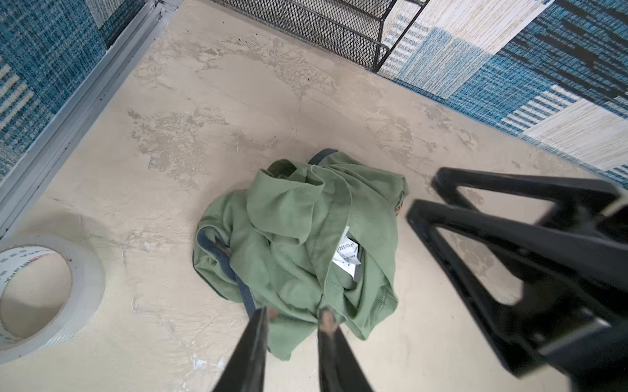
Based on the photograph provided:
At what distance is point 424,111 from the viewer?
51.5 centimetres

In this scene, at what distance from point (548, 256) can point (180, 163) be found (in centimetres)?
35.0

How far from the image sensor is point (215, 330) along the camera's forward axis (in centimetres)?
27.2

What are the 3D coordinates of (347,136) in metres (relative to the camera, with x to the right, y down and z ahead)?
(0.056, -0.099, 0.426)

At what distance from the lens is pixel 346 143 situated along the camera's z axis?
420mm

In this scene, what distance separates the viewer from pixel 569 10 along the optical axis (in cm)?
40.2

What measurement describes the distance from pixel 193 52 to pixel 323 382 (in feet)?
1.497

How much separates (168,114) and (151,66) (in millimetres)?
86

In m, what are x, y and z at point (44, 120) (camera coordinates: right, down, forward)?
(-0.388, -0.101, 0.308)

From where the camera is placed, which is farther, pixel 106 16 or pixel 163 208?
pixel 106 16

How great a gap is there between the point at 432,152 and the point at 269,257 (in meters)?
0.380

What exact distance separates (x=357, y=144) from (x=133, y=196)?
0.343m

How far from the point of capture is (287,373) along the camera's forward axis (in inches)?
11.22

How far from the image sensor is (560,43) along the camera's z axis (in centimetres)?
44.3

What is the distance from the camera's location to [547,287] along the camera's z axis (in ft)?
0.369

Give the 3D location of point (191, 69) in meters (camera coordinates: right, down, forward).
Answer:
(-0.199, -0.192, 0.365)

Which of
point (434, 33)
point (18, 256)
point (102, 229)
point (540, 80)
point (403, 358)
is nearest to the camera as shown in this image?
point (18, 256)

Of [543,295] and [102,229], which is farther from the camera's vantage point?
[102,229]

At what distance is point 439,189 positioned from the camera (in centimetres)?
17.4

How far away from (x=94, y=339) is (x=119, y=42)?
17.04 inches

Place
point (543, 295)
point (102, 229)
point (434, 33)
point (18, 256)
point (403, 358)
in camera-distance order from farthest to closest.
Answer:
point (434, 33) → point (403, 358) → point (102, 229) → point (18, 256) → point (543, 295)

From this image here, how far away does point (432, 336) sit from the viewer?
0.361 meters

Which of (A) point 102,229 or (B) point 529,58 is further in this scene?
(B) point 529,58
